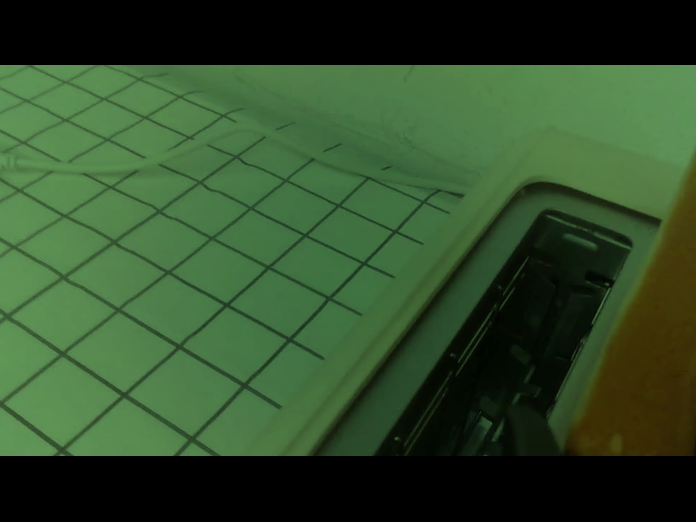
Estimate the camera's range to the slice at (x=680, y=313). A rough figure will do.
12 cm
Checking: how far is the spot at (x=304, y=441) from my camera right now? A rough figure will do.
15 cm
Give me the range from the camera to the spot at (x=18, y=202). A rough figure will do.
47 cm
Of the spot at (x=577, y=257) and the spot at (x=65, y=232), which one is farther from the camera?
the spot at (x=65, y=232)
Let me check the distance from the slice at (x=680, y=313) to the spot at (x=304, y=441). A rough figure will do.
9 cm
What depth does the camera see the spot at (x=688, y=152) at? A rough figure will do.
38 cm
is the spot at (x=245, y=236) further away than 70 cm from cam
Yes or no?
no
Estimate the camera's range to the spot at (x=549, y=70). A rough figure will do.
40 cm
